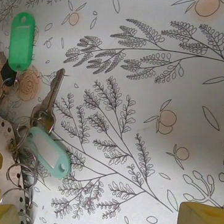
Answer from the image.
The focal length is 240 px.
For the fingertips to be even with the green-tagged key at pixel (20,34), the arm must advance 140mm.
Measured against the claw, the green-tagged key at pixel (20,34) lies left.
